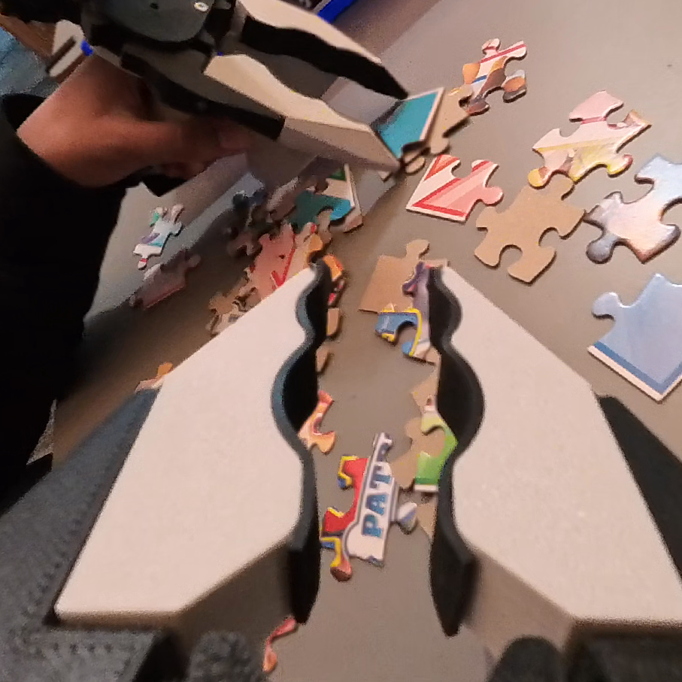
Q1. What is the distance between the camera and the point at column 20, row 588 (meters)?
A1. 0.069

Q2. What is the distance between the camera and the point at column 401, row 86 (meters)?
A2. 0.327

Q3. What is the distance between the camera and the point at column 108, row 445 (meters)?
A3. 0.086

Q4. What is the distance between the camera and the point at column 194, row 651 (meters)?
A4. 0.066

